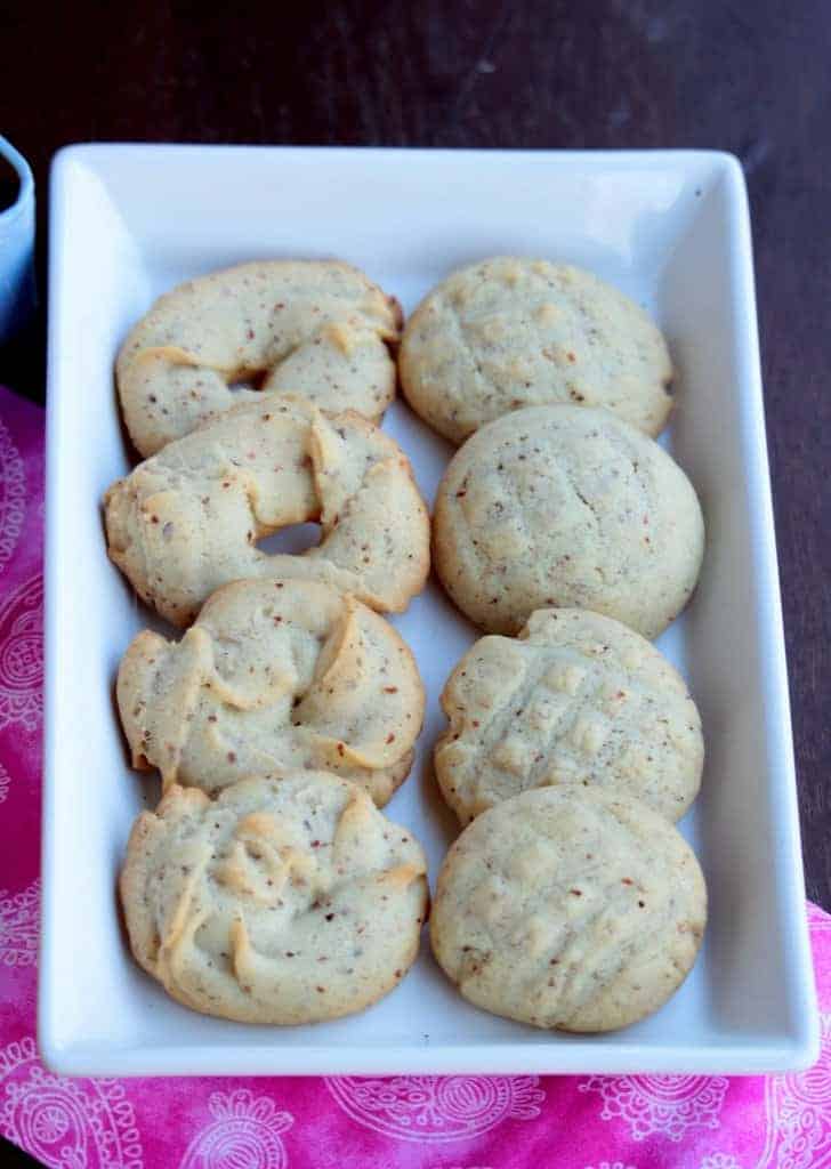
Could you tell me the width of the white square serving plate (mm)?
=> 162 millimeters.
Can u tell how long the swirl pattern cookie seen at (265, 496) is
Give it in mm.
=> 70 millimeters.
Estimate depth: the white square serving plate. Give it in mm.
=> 546 millimeters.
